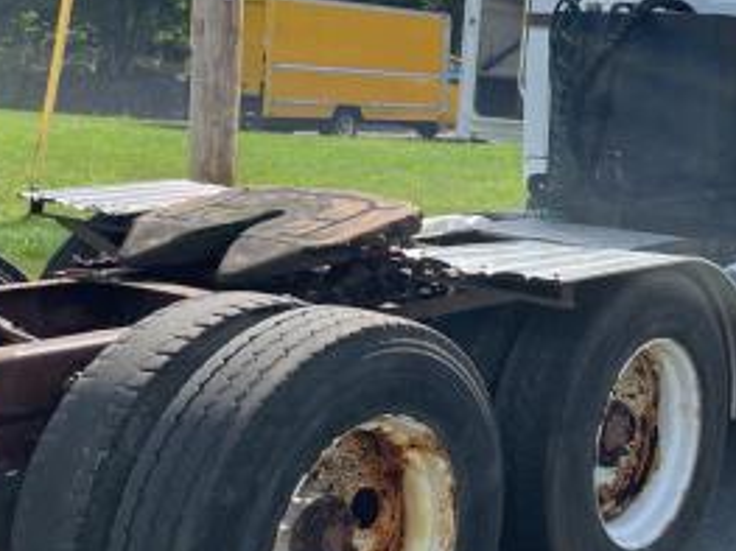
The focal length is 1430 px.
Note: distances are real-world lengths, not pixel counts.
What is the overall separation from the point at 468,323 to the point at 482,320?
4 centimetres

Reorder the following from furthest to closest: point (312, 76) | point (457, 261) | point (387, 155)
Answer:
1. point (312, 76)
2. point (387, 155)
3. point (457, 261)

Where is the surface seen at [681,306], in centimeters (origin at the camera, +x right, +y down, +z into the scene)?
(98, 10, 443)

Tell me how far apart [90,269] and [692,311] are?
1.91 meters

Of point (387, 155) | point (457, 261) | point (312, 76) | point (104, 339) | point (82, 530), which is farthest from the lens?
point (312, 76)

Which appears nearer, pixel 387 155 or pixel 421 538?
pixel 421 538

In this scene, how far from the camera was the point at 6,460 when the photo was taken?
3.45m

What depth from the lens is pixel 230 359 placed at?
322 centimetres

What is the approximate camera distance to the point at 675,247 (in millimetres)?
5273

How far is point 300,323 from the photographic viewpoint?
11.0ft

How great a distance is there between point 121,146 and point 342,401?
14.8m

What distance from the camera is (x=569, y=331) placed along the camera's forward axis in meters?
4.16

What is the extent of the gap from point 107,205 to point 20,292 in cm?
77

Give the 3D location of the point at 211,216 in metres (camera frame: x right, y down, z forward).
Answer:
(-0.48, -0.18, 4.50)

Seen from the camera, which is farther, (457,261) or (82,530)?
(457,261)

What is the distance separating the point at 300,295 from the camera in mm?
4356

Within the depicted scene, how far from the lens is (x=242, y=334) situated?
10.9ft

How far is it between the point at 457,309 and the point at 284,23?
2516 centimetres

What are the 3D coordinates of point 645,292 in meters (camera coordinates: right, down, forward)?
(0.84, 0.05, 4.30)

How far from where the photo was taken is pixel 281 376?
3151 mm

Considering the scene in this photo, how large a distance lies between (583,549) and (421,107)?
2767cm

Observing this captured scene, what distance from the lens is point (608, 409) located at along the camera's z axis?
14.2ft
